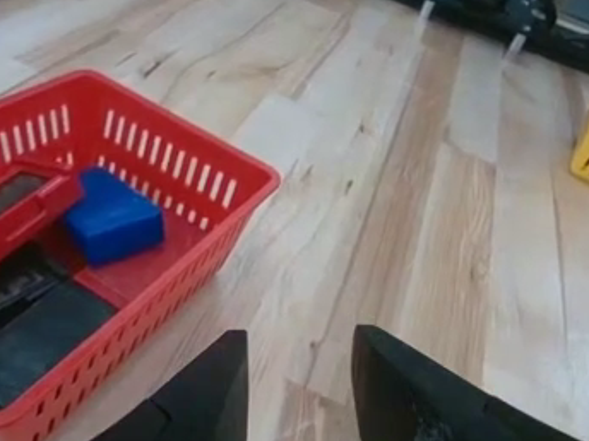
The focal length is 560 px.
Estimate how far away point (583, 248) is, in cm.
36.3
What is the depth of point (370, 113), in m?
0.429
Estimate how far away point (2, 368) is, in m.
0.191
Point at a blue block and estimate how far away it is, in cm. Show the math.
Pixel: (112, 223)
Edge pixels: (74, 237), (142, 194)
Span in the image = √((142 - 74)² + (237 - 194)²) = 80 px
True span ≈ 3.5 cm
Depth = focal length · true span / span in the image = 560 · 3.5 / 80 = 24.5 cm
